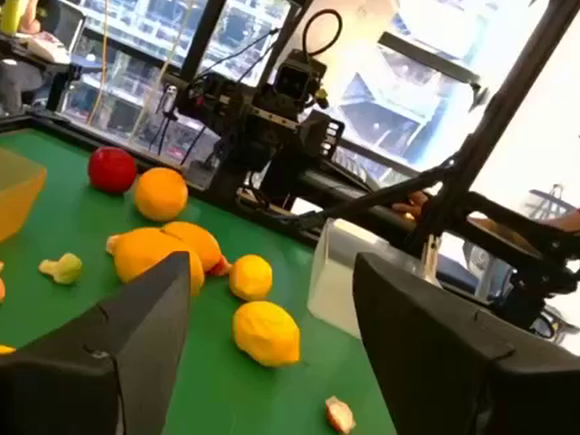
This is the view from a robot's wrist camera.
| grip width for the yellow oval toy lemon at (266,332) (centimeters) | 6 |
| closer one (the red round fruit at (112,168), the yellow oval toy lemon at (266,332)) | yellow oval toy lemon |
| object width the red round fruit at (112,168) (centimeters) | 6 |
